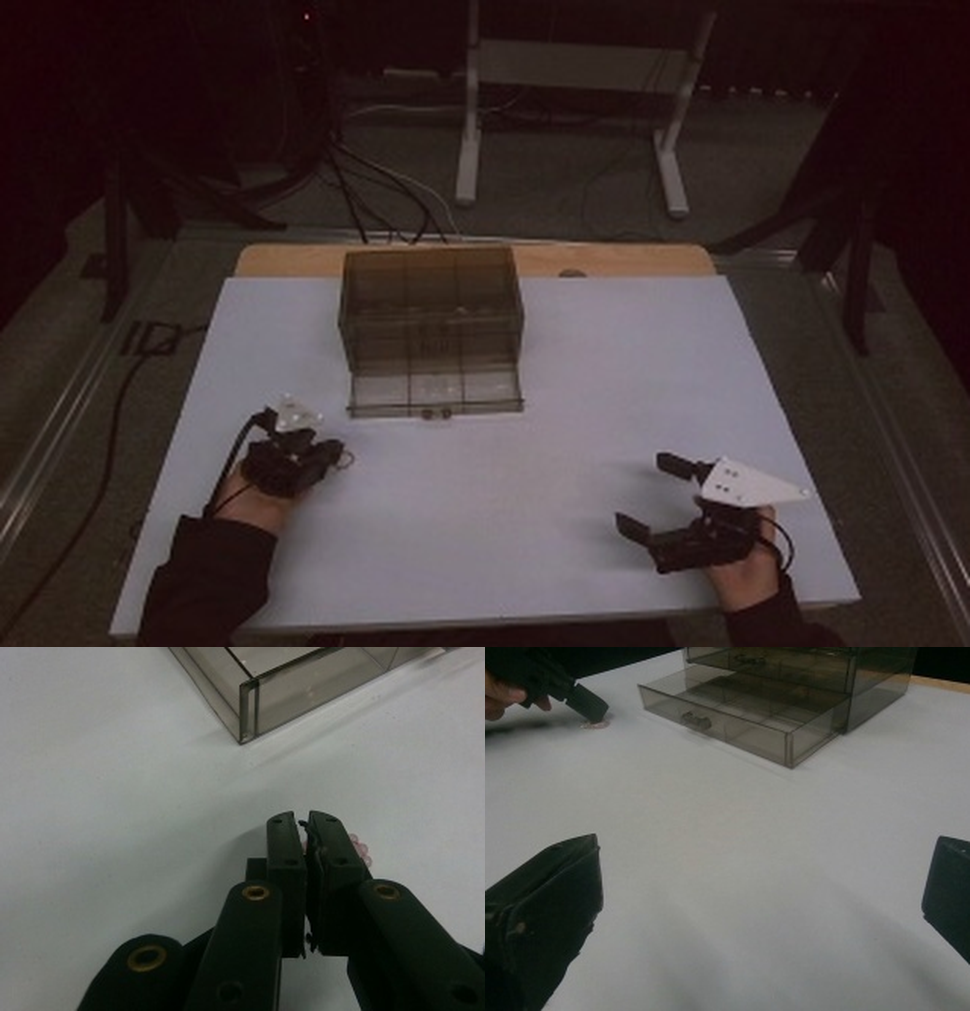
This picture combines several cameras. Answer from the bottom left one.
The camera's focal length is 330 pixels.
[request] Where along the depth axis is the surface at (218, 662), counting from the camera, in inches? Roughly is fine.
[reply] about 5 inches
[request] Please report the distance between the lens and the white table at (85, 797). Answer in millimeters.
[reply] about 126 millimeters
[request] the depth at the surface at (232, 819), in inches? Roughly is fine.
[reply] about 5 inches
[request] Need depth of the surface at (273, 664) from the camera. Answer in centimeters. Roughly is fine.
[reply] about 15 centimeters
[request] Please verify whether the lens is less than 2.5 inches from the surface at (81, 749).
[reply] no
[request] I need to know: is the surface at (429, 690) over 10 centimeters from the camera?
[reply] yes
